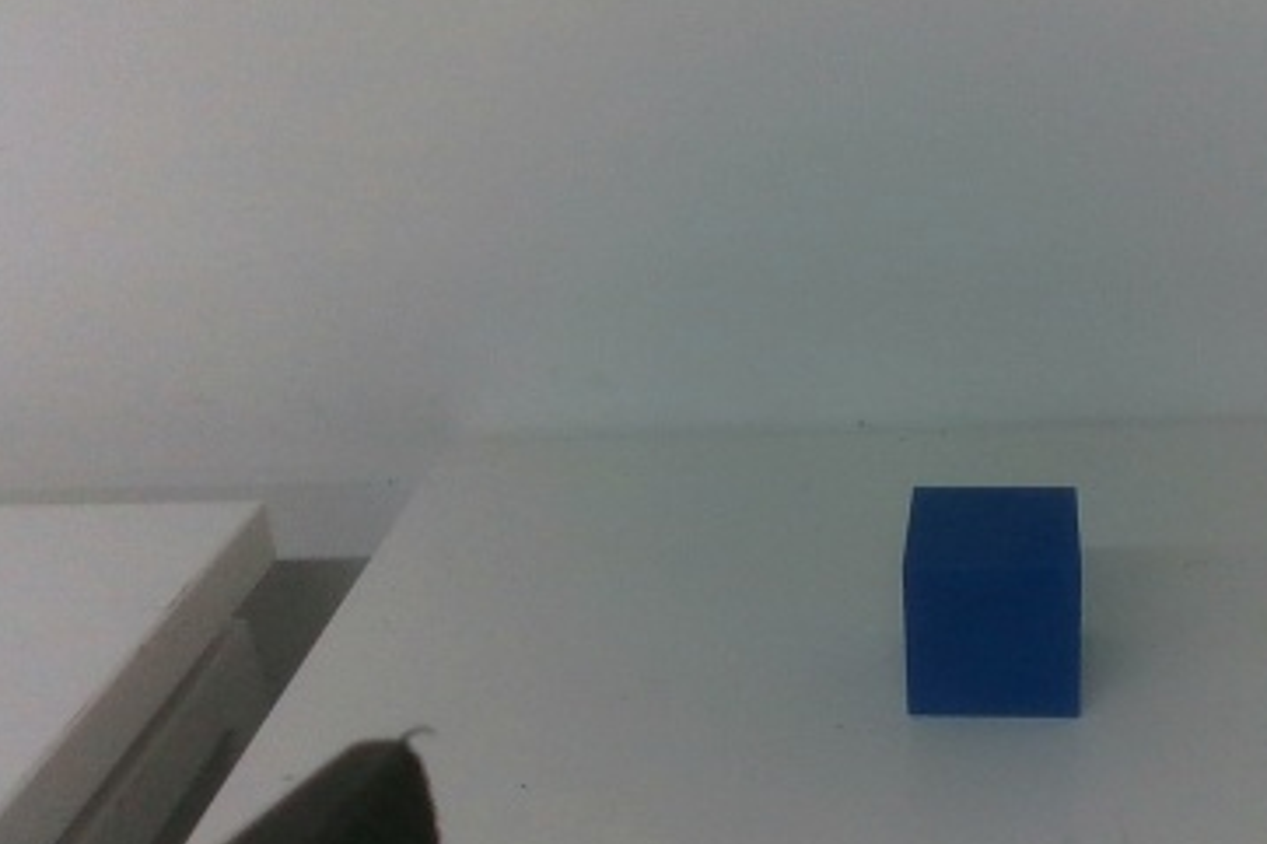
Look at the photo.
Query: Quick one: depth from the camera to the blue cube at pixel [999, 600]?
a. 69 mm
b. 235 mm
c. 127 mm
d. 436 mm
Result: d
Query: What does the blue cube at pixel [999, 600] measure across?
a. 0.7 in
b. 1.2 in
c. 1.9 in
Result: c
